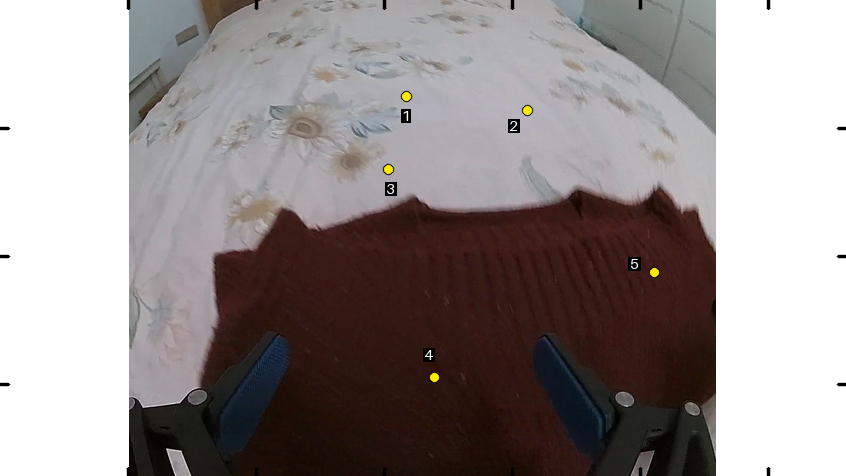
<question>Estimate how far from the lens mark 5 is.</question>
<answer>Its depth is about 0.196 m.</answer>
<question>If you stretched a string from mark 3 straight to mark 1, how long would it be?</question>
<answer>Somewhere around 0.176 m.</answer>
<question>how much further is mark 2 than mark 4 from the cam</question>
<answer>Close to 0.237 m.</answer>
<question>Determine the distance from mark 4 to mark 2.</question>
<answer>approx 0.386 m</answer>
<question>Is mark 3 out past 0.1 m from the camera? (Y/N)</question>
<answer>Y</answer>
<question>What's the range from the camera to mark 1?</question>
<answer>It's about 0.403 m away.</answer>
